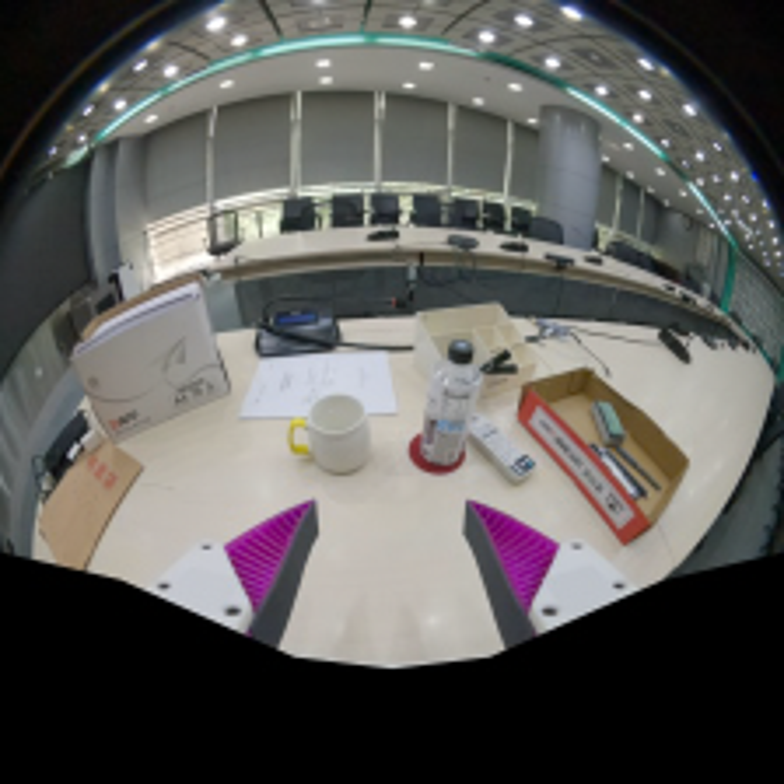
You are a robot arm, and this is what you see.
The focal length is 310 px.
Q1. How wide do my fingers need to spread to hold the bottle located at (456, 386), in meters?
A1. 0.062m

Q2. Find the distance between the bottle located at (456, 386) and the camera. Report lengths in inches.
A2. 14.0in

